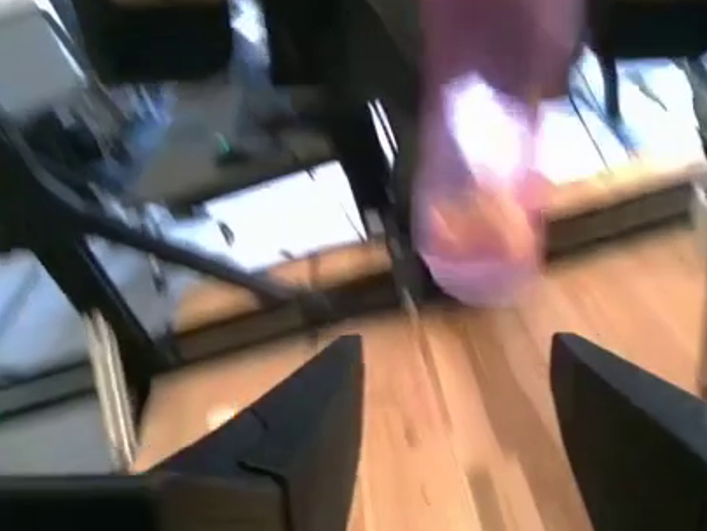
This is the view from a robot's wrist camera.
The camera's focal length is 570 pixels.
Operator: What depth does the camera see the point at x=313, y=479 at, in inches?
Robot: About 2.8 in from the camera.
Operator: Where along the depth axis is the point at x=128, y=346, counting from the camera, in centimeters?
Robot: 63.7 cm.
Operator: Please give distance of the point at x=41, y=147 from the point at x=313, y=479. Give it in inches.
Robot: Best guess: 92.0 in.
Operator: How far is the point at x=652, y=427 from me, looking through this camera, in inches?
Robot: 2.6 in or so.
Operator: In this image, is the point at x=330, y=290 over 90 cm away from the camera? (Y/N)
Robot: N.
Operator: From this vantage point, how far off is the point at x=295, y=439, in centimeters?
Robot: Close to 6.7 cm.
